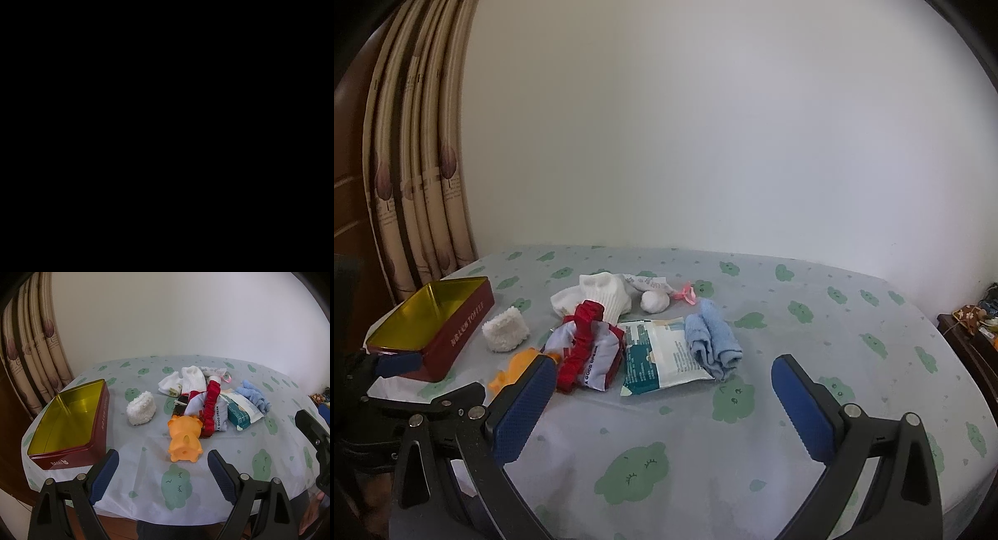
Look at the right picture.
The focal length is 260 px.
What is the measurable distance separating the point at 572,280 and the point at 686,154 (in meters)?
0.371

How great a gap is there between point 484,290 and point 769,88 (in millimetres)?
700

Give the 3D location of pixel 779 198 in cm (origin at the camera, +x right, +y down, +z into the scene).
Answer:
(25.9, -19.5, 52.3)

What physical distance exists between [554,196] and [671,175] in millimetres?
335

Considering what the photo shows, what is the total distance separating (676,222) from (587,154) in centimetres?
29.1

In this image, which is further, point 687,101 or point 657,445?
point 687,101

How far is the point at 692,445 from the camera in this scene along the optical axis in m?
0.194

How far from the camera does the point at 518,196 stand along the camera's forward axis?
2.181 feet

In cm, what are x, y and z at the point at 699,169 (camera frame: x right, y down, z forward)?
(7.6, -25.9, 53.9)

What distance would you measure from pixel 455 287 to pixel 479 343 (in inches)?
6.89

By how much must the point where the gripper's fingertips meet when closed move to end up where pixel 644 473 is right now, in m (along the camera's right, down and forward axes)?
(-0.019, 0.119, 0.039)

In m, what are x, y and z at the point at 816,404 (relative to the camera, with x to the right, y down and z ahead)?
(0.049, 0.040, 0.068)

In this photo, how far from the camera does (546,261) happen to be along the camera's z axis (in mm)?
601

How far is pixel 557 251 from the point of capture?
0.652 metres

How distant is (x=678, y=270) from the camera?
0.540 m

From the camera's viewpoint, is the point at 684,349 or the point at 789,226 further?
the point at 789,226

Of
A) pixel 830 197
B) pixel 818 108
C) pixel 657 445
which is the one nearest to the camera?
pixel 657 445

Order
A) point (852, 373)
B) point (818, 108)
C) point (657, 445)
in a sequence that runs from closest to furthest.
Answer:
1. point (657, 445)
2. point (852, 373)
3. point (818, 108)

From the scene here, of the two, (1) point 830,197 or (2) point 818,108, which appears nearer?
(2) point 818,108

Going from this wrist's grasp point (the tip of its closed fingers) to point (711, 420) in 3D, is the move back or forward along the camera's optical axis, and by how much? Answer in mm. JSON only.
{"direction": "forward", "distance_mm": 88}

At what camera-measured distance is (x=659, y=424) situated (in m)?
0.217

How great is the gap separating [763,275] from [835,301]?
159mm

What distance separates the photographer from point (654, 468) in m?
0.174

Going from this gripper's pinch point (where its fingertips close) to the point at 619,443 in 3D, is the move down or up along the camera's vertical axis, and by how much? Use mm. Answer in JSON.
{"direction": "down", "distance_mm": 107}

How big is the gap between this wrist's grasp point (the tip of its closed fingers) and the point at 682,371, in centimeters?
14.3

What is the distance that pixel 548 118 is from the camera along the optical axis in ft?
1.776

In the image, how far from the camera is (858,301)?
0.412 m
